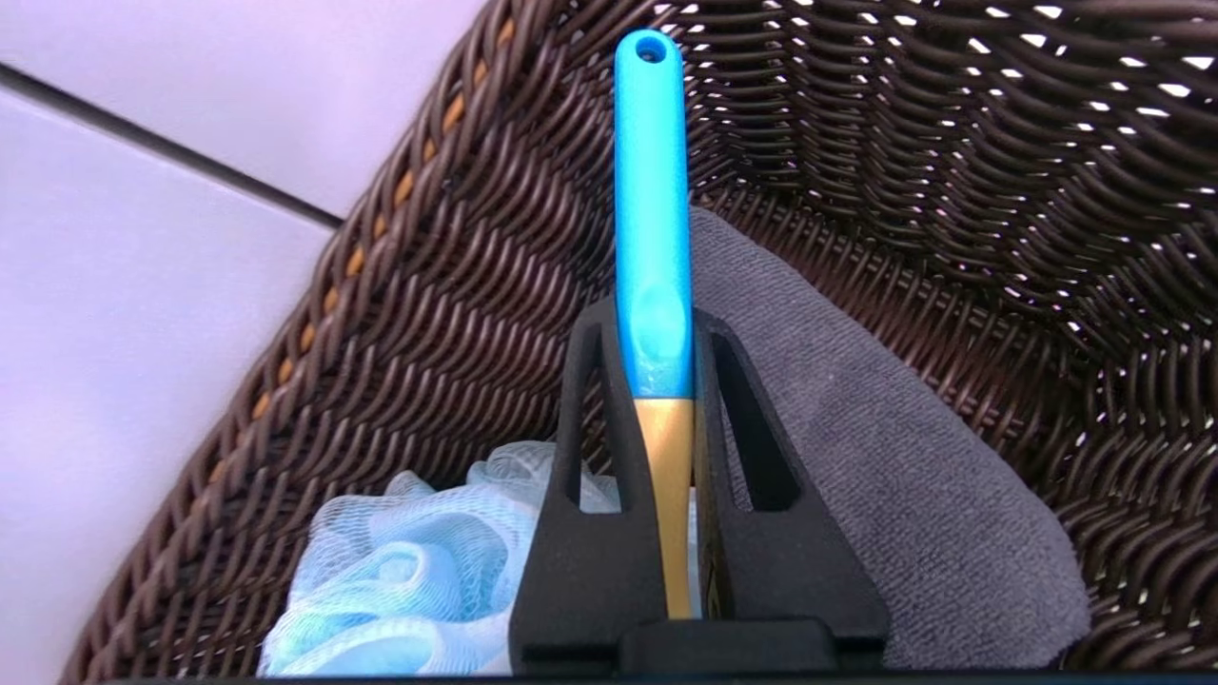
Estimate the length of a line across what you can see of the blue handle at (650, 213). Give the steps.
True span: about 1.3 cm
Endpoints: (616, 214), (687, 213)
Span in pixels = sqrt((687 - 616)^2 + (214 - 213)^2) = 71 px
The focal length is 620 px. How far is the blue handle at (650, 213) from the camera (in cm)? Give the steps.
Distance = focal length * true span / span in pixels = 620 * 1.3 / 71 = 11.4 cm
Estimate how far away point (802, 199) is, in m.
0.197
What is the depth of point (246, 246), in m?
0.129
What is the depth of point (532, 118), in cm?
14.9
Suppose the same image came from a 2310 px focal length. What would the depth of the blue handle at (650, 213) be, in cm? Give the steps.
Distance = focal length * true span / span in pixels = 2310 * 1.3 / 71 = 42.3 cm
